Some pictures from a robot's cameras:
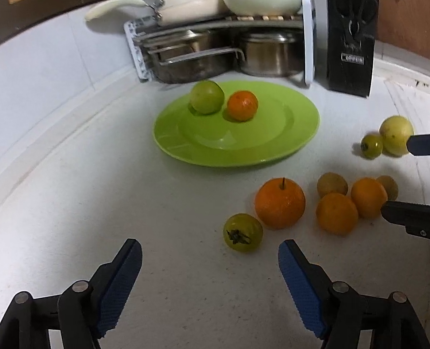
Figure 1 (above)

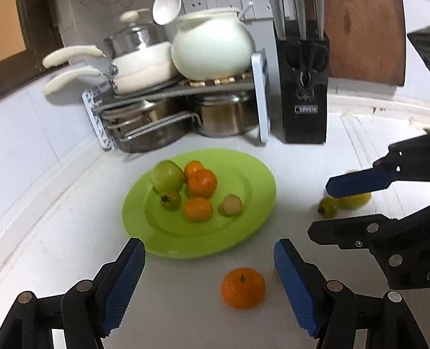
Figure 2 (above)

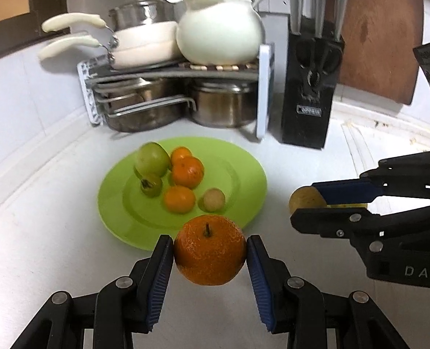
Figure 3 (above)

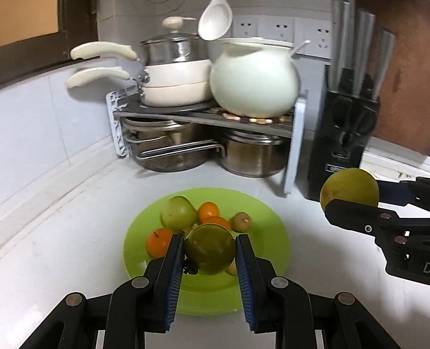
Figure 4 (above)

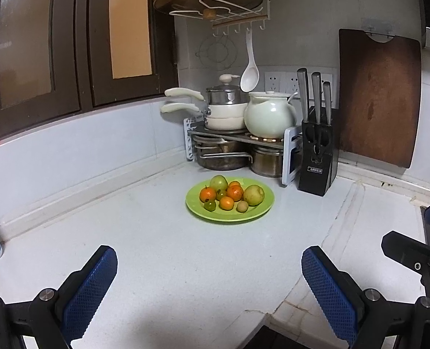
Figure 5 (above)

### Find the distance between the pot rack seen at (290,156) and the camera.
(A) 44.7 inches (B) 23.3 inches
(B) 23.3 inches

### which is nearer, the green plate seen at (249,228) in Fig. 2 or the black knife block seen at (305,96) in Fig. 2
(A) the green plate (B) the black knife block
(A) the green plate

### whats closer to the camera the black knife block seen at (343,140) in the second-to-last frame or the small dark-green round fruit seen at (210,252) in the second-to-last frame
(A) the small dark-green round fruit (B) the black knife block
(A) the small dark-green round fruit

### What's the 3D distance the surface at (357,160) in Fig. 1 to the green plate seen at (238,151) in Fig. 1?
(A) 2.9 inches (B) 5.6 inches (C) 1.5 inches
(B) 5.6 inches

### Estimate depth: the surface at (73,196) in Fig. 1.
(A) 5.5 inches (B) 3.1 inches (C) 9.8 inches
(C) 9.8 inches

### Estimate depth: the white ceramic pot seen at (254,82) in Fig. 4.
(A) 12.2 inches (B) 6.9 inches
(A) 12.2 inches

